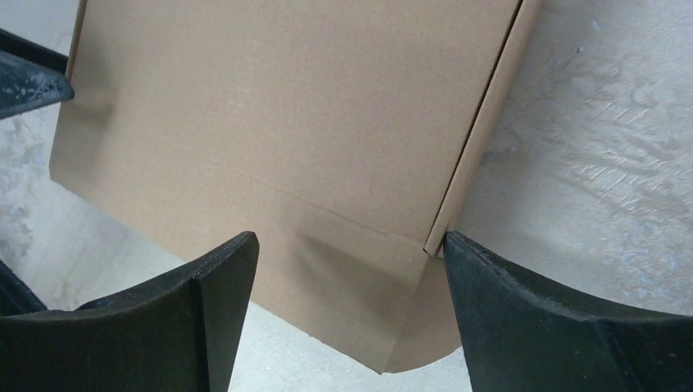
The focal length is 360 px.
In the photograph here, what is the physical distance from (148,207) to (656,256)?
274mm

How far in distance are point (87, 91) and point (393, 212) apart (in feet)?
0.71

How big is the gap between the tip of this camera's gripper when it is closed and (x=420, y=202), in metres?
0.03

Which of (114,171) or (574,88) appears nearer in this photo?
(574,88)

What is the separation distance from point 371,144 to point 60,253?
1.302 ft

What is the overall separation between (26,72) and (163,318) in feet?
0.63

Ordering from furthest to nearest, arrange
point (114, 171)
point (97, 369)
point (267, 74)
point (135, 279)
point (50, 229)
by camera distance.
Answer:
point (50, 229) → point (135, 279) → point (114, 171) → point (267, 74) → point (97, 369)

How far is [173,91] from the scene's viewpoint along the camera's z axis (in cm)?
19.7

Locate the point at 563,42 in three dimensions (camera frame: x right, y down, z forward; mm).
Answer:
(109, -83, 182)

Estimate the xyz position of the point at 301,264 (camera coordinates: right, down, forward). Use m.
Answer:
(-0.024, 0.029, 0.169)

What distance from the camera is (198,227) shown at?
0.19m

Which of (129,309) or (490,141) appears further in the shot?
(490,141)

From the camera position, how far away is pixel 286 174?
6.70 inches

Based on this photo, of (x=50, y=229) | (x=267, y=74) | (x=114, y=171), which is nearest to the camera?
(x=267, y=74)

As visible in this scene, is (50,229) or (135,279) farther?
(50,229)

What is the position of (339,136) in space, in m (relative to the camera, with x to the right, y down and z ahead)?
(-0.006, -0.029, 0.159)

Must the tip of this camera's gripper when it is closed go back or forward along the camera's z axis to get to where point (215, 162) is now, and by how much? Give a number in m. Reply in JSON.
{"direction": "forward", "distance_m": 0.037}

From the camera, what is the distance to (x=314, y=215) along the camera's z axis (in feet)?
0.54

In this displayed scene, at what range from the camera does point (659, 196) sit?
0.560 feet

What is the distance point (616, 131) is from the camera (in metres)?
0.17

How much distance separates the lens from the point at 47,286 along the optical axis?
388 mm

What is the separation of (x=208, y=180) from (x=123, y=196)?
0.07m

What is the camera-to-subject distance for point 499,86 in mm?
135

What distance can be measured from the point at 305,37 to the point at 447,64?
6.8 centimetres

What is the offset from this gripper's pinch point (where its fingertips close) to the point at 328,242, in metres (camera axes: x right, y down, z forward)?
(-0.009, 0.004, 0.013)

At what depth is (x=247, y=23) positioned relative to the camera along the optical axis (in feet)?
0.58

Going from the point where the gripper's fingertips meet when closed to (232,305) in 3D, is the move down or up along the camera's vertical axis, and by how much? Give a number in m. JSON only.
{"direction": "down", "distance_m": 0.019}
